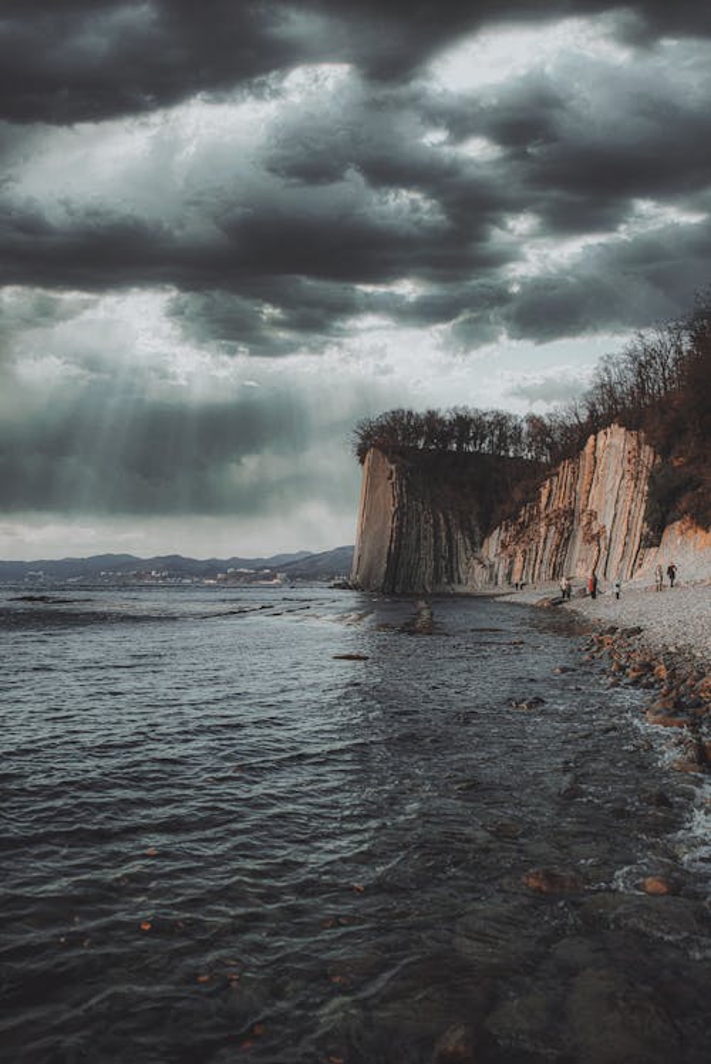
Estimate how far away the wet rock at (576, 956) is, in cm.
447.3
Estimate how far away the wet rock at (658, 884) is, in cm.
531.2
